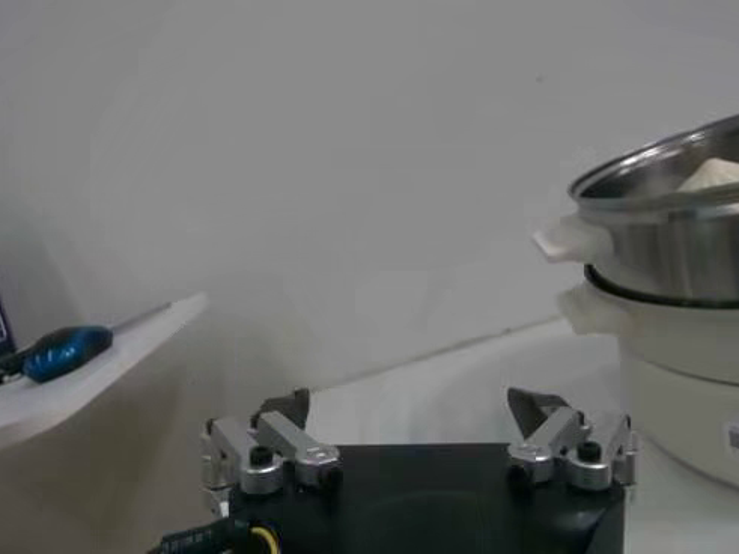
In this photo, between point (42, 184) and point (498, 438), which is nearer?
point (498, 438)

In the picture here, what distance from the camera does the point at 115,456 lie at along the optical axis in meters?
0.85

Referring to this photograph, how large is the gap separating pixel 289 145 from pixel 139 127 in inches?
8.52

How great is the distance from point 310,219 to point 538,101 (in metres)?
0.34

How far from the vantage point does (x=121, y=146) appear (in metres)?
0.71

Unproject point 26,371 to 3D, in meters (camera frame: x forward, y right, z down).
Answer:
(0.464, -0.318, 0.087)

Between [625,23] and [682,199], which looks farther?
[625,23]

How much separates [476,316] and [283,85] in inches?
16.57

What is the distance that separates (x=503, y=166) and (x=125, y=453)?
76.6 cm

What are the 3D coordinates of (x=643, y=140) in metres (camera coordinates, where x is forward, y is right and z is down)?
(0.638, 0.361, -0.179)

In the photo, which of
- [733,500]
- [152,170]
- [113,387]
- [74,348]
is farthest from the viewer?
[113,387]

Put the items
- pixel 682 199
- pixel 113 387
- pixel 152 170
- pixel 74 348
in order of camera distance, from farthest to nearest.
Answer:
1. pixel 113 387
2. pixel 152 170
3. pixel 74 348
4. pixel 682 199

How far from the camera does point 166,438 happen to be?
2.717 feet

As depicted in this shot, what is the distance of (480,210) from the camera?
68.3cm

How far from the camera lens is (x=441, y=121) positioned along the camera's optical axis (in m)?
0.66

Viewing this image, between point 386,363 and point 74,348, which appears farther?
point 386,363

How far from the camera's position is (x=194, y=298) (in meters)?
0.67

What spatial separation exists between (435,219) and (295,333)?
10.71 inches

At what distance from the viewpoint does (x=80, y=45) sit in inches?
26.96

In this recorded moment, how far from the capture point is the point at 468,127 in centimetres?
65.7

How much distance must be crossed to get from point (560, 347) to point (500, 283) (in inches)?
5.04

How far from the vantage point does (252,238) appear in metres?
0.73

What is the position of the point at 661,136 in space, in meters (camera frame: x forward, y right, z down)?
(0.634, 0.383, -0.184)
